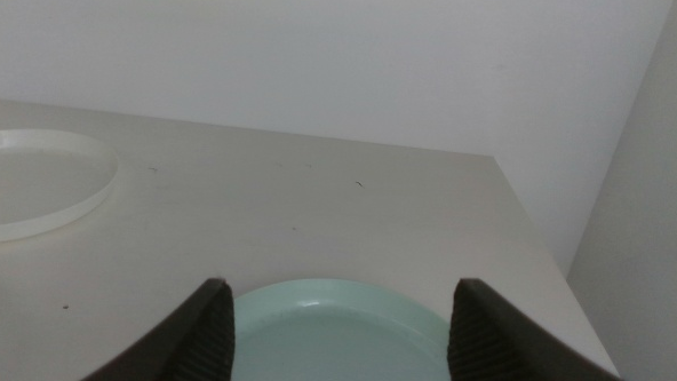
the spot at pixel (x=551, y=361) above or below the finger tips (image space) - below
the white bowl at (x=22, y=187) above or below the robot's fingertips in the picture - above
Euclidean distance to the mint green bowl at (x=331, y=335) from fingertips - 234 millimeters
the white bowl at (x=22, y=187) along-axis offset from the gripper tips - 336 millimeters
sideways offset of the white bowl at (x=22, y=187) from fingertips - 277 millimeters left
